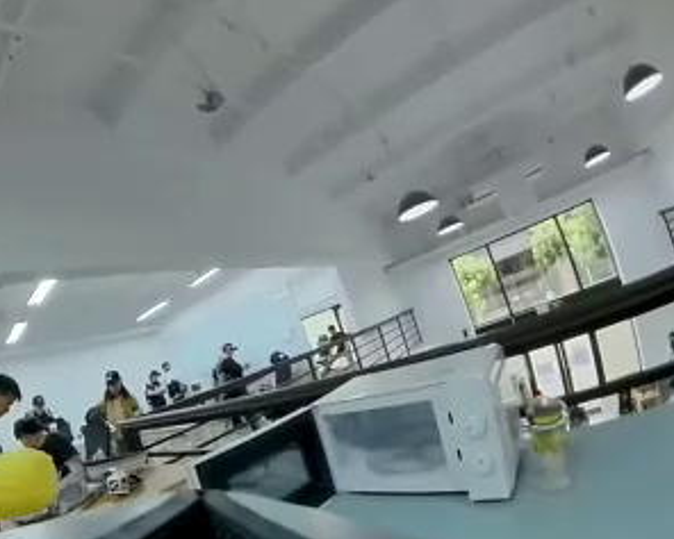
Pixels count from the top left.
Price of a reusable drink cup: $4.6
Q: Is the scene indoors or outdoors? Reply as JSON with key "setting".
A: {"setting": "indoors"}
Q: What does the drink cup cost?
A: The drink cup costs $4.6.
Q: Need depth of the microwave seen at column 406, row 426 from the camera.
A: about 2.4 feet
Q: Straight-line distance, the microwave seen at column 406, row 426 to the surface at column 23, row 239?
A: about 7.7 feet
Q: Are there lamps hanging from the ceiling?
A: Yes, several lamps.
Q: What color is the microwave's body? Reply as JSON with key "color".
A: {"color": "white"}
